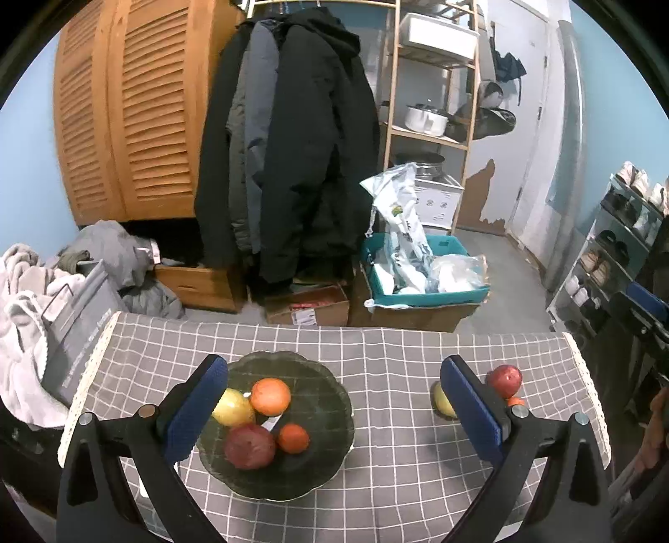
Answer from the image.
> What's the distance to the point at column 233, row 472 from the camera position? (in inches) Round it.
About 11in from the camera.
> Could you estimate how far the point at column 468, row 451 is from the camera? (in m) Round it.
It's 0.31m away.
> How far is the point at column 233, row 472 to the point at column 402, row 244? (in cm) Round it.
About 62cm, straight-line.
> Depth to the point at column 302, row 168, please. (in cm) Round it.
Estimated at 52cm.
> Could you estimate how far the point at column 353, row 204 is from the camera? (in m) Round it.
About 0.64m.
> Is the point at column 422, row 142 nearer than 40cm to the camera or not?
nope
